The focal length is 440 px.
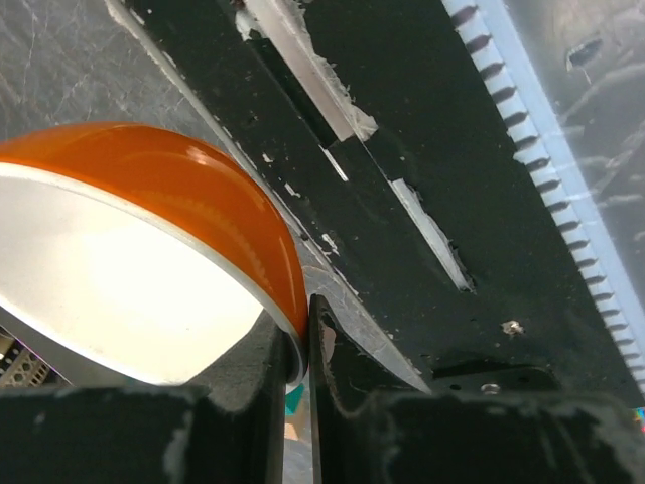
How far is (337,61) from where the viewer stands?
0.561ft

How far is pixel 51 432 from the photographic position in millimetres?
31

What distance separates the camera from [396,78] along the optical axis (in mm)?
168

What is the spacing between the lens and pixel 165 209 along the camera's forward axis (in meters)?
0.09

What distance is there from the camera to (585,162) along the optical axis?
16.9 cm

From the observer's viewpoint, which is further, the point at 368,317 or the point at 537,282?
the point at 368,317

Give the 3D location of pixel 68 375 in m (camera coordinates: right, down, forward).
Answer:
(-0.183, 0.096, 0.303)

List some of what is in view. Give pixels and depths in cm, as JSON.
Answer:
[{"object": "black mounting rail", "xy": [434, 151], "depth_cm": 18.3}]

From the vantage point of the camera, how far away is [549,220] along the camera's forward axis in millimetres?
187

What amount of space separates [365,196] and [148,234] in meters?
0.10

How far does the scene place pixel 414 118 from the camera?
6.93 inches

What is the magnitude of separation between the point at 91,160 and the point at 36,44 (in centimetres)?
17.5

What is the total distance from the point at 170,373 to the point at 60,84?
166 mm

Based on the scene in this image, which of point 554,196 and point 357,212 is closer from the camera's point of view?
point 554,196

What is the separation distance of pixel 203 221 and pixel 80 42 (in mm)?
171

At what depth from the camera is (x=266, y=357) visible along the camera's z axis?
8.7cm

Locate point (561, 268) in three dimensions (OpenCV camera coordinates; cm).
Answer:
(10.8, 1.2, 20.0)

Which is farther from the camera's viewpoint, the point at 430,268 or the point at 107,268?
the point at 430,268
